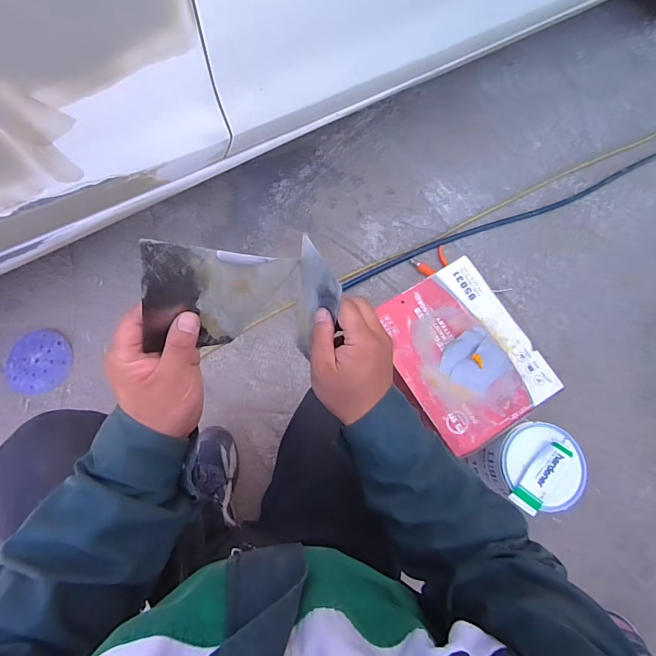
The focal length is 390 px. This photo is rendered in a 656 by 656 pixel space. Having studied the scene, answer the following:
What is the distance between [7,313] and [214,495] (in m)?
0.68

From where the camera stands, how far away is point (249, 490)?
836mm

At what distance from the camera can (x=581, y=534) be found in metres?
0.85

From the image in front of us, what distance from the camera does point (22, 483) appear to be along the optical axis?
1.370ft

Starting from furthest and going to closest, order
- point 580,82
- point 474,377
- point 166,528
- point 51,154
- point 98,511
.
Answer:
point 580,82 > point 474,377 > point 51,154 > point 166,528 > point 98,511

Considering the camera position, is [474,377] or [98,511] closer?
[98,511]

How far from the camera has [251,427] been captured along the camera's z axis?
87.7 cm

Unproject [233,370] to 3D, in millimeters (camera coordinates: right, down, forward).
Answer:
(-218, 97, 900)

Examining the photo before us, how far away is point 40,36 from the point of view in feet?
1.37

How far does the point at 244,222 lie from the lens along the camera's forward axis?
3.303 feet

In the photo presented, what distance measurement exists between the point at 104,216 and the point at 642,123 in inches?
55.50

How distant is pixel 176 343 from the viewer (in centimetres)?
32.9

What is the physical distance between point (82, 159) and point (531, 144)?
108.7cm

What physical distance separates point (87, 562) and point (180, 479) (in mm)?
86

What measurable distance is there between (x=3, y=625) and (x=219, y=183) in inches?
37.26

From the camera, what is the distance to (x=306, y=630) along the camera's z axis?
243 millimetres

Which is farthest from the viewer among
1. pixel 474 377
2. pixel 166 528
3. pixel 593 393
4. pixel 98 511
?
pixel 593 393

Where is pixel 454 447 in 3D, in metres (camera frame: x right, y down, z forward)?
(0.224, 0.213, 0.698)

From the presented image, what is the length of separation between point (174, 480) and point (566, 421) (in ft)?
3.06

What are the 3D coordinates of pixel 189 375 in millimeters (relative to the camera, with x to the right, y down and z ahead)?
(-118, 40, 334)

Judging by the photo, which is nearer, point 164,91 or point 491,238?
point 164,91

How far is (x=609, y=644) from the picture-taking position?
30.0 cm

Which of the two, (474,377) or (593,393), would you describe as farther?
(593,393)
